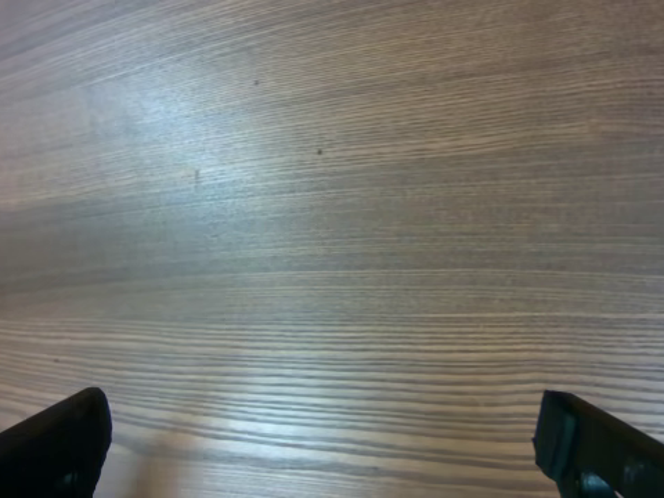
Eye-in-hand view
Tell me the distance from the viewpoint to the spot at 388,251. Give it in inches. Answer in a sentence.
In camera coordinates, the spot at 388,251 has a depth of 13.7 inches.
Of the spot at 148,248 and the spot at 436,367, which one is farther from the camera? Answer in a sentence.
Given the spot at 436,367 and the spot at 148,248, the farther one from the lens is the spot at 148,248.
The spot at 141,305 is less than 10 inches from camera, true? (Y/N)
N
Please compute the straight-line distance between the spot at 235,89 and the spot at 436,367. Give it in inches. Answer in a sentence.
Taking depth into account, the spot at 235,89 and the spot at 436,367 are 10.8 inches apart.
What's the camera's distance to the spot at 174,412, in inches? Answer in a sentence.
The z-distance from the camera to the spot at 174,412 is 17.3 inches.
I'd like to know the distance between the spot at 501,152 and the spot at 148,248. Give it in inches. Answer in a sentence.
The distance separating the spot at 501,152 and the spot at 148,248 is roughly 12.3 inches.
